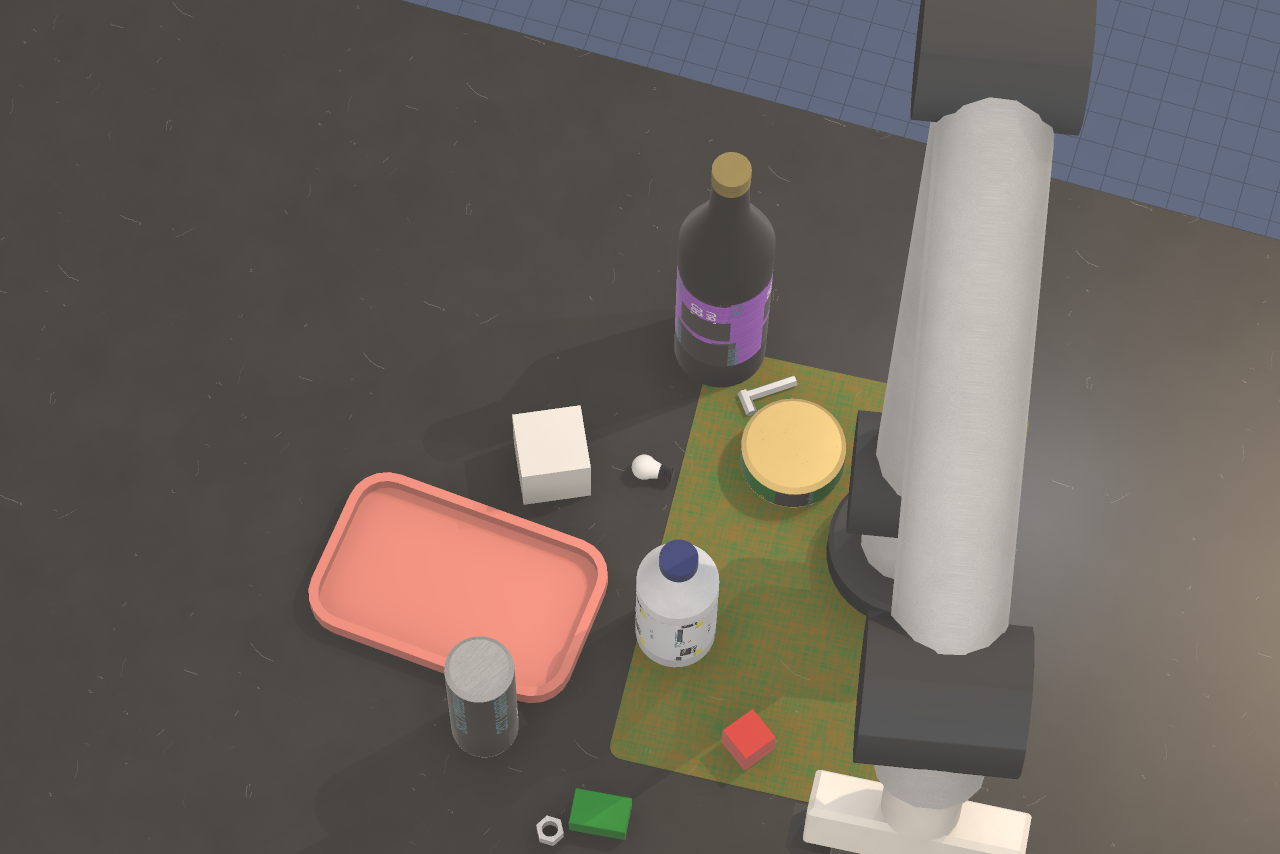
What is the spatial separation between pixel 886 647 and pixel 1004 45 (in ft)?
1.211

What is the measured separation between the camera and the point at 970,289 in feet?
6.615

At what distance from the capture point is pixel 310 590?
267.8cm

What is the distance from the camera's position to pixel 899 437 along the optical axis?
8.040 feet

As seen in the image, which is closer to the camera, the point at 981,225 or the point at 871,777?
the point at 981,225

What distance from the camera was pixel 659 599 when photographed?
8.427 ft

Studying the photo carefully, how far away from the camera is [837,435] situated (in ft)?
8.912

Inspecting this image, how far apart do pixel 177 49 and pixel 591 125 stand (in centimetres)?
36.6

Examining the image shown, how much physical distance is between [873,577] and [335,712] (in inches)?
17.29

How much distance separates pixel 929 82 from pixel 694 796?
806 millimetres

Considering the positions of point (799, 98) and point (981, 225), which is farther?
point (799, 98)

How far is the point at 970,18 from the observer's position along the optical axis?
6.541ft

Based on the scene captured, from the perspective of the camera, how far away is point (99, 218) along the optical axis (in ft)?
9.302

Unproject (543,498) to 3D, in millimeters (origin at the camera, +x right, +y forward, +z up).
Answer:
(-78, 2723, -58)

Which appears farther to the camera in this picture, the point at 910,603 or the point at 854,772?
the point at 854,772

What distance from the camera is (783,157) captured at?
2865 millimetres

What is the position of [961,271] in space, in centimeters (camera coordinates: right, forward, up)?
(19.3, 201.8, 9.4)
